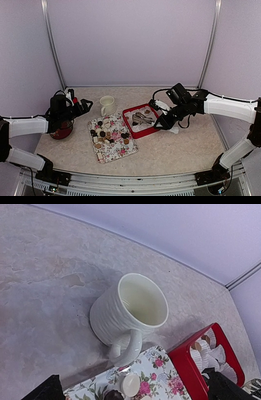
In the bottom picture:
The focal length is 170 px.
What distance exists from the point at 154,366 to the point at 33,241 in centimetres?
32.1

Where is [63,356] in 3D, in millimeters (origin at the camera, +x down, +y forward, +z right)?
(75, 217, -92)

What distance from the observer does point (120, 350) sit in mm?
249

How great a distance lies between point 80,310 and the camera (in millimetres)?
270

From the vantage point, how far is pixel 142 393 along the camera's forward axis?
249 mm

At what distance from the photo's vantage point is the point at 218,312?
0.581 metres

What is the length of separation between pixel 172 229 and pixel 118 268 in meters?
0.251

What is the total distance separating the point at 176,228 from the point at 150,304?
338 millimetres

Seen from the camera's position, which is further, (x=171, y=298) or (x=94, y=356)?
(x=171, y=298)

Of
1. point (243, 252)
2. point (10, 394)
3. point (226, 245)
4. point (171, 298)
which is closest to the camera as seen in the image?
point (10, 394)

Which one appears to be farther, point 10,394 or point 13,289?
point 13,289

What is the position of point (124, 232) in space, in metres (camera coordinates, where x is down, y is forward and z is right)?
(-0.206, 0.490, -0.019)

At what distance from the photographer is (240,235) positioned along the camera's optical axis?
21.57 inches

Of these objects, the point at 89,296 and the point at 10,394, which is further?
the point at 89,296

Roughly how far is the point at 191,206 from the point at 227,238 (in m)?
0.230

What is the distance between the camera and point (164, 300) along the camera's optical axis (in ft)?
0.880

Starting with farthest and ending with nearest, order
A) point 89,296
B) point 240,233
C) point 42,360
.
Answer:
point 240,233
point 89,296
point 42,360

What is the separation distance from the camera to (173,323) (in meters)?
0.392

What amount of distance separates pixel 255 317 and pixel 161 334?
2.191ft

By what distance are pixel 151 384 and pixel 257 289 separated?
0.794m

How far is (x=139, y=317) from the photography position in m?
0.294

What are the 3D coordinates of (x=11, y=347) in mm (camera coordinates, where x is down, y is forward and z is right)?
(58, 180, -151)

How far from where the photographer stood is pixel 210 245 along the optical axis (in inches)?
22.81
